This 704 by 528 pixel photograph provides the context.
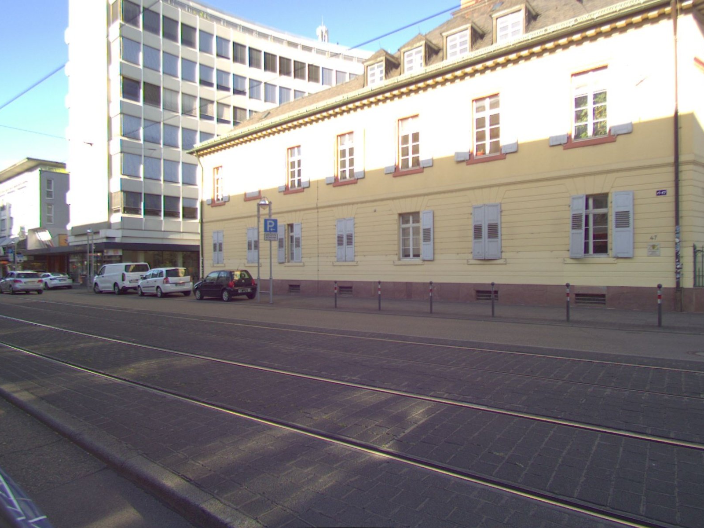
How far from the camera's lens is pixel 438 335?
9719 millimetres

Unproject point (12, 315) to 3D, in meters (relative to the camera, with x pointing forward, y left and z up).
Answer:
(14.42, 11.19, -1.66)

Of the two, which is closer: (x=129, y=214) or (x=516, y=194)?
(x=516, y=194)

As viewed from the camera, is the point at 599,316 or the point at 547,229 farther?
the point at 547,229

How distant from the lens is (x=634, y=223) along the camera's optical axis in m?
13.6

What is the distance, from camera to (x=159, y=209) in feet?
130

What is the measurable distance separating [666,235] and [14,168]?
68731 millimetres

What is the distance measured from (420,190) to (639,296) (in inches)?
339

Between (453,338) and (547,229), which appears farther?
(547,229)

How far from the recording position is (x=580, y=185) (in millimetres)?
14538

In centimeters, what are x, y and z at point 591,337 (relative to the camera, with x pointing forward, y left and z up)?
(919, -501, -149)

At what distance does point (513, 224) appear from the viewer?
1595 centimetres

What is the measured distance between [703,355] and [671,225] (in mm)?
7568

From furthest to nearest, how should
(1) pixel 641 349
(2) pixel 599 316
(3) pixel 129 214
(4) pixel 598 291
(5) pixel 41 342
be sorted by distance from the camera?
(3) pixel 129 214, (4) pixel 598 291, (2) pixel 599 316, (5) pixel 41 342, (1) pixel 641 349

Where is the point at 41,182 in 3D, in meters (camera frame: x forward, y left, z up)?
(49.92, 35.37, 9.01)

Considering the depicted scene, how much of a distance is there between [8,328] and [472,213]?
49.3 ft

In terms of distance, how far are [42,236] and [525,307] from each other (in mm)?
56790

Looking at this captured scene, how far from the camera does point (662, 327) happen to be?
1029 centimetres

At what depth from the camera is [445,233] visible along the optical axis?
57.9 ft

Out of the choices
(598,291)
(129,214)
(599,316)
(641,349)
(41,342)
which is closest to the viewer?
(641,349)

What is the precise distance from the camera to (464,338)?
29.7 feet

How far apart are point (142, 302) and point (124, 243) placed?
18.2 meters

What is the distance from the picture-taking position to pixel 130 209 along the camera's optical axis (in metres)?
37.8
